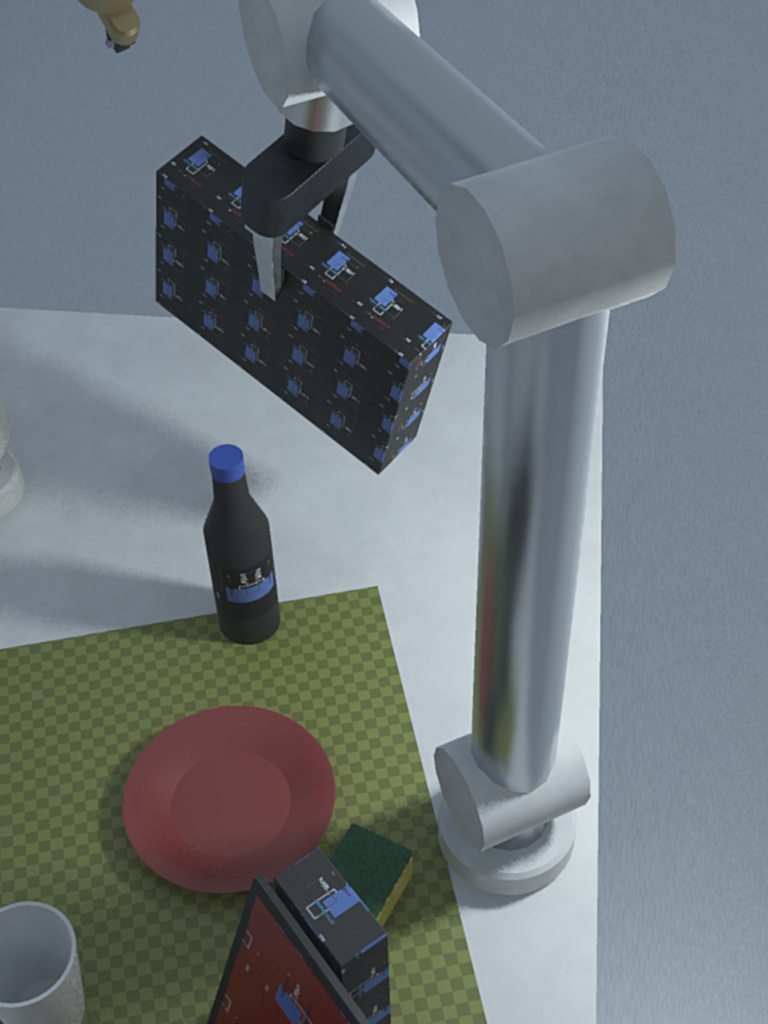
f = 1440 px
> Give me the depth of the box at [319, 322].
Maybe 1.23 metres.
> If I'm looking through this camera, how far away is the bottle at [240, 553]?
Roughly 1.28 metres.
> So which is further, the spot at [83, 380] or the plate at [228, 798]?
The spot at [83, 380] is the farther one.
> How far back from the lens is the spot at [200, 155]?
Somewhere near 1.25 metres.
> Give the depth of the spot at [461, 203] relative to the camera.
Roughly 0.75 metres from the viewpoint.
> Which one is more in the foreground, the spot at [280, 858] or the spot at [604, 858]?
Going with the spot at [280, 858].
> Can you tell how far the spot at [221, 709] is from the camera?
About 1.32 metres.
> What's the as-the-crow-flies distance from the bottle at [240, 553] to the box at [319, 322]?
Close to 0.22 metres.
